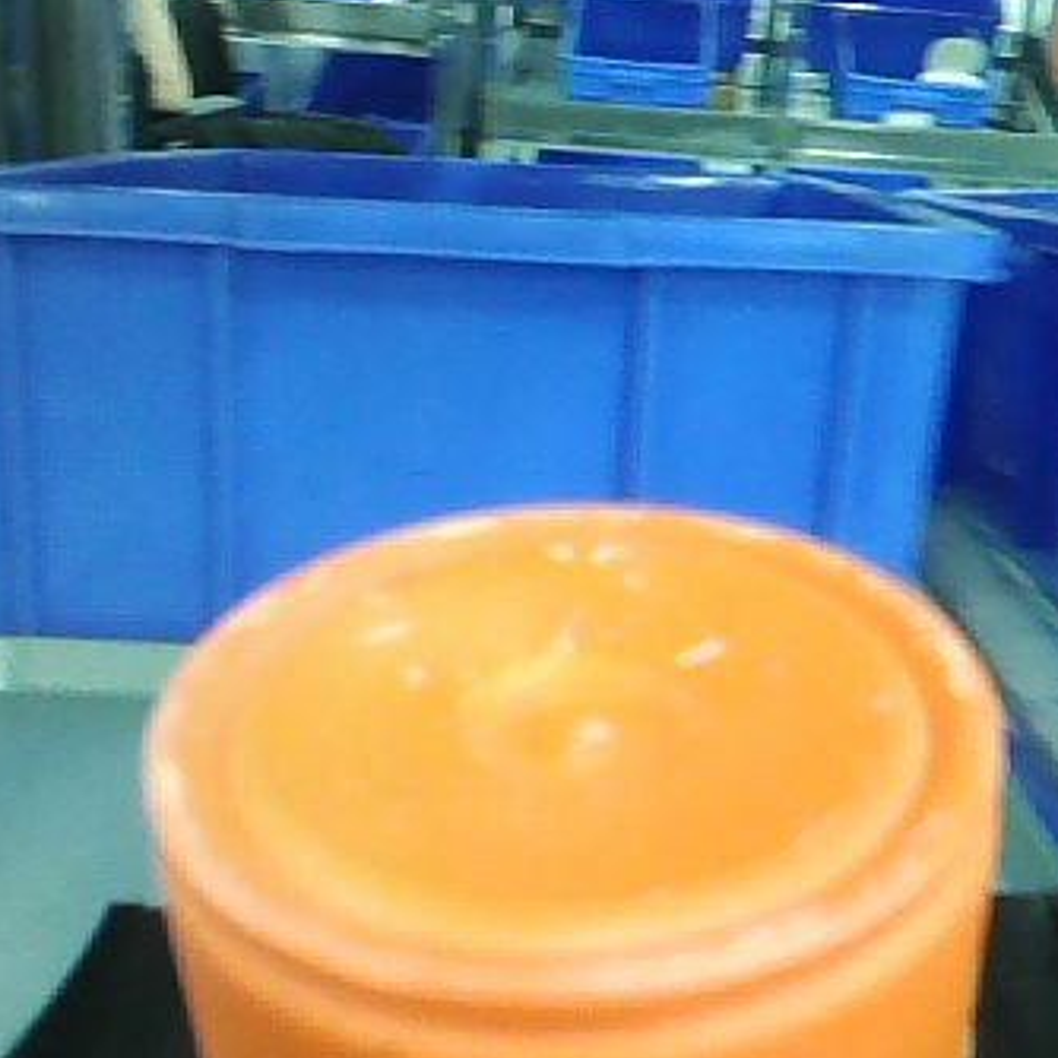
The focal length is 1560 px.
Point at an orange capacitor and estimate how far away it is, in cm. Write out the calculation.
Location: (578, 815)
Opposite edges: (172, 945), (983, 945)
Span in the image = 983 - 172 = 811 px
Actual span ≈ 4.0 cm
Depth = focal length · actual span / span in the image = 1560 · 4.0 / 811 = 7.7 cm
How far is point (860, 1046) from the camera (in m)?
0.066
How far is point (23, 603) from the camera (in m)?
0.537
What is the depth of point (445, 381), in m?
0.511
